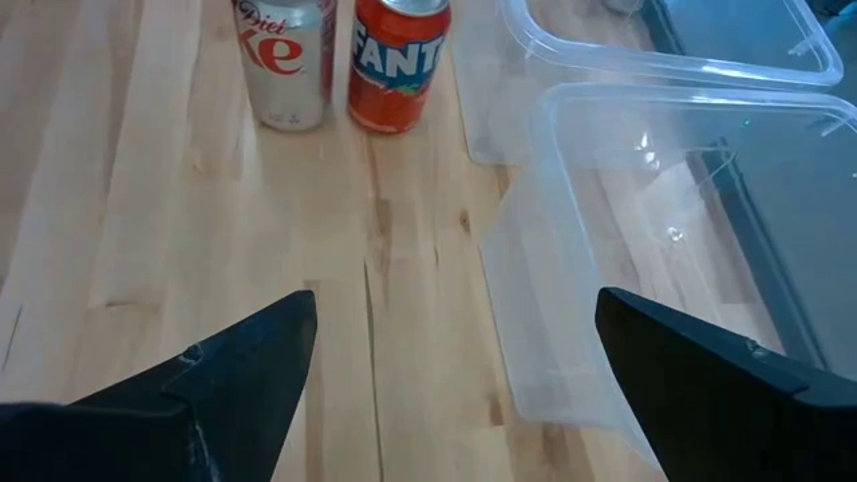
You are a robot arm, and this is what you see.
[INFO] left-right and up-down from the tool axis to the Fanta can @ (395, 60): Left by 3 centimeters, then up by 6 centimeters.
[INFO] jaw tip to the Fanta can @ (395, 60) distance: 23 centimeters.
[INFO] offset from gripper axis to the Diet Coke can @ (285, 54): Left by 10 centimeters, then up by 7 centimeters.
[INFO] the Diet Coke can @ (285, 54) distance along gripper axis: 20 centimeters.
